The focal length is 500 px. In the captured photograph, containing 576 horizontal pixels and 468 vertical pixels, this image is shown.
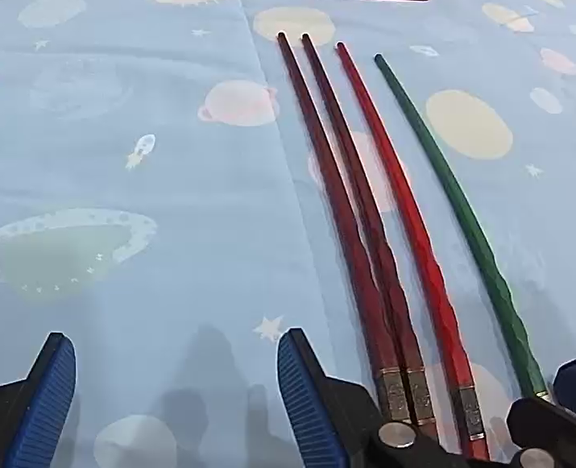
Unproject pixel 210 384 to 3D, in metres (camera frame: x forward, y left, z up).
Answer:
(0.151, 0.023, -0.048)

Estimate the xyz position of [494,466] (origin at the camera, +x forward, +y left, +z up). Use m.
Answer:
(0.081, -0.041, -0.043)

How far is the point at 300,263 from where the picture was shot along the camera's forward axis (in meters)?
0.184

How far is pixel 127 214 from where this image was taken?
0.184 meters

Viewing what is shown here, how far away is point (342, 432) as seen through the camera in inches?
3.38

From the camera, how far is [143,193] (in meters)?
0.192

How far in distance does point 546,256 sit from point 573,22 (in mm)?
327

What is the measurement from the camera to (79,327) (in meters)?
0.153

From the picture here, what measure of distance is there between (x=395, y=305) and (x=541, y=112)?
0.187 metres

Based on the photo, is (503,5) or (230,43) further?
(503,5)

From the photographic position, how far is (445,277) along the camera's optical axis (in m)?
0.190

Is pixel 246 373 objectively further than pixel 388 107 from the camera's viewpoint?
No

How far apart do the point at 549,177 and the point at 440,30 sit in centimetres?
13.9

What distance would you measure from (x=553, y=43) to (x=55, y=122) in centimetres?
37.6

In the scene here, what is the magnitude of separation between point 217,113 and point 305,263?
0.089 m

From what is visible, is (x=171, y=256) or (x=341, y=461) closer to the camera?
(x=341, y=461)

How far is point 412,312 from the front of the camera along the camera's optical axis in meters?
0.178

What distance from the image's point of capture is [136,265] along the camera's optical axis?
6.76 inches

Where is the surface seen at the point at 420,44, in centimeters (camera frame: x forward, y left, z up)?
(29.7, -9.0, 11.9)

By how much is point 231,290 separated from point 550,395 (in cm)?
13.1

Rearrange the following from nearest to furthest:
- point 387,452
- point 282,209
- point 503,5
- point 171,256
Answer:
point 387,452 → point 171,256 → point 282,209 → point 503,5

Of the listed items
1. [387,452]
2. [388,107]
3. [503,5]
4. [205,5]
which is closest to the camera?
[387,452]

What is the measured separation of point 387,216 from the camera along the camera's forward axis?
0.204 meters
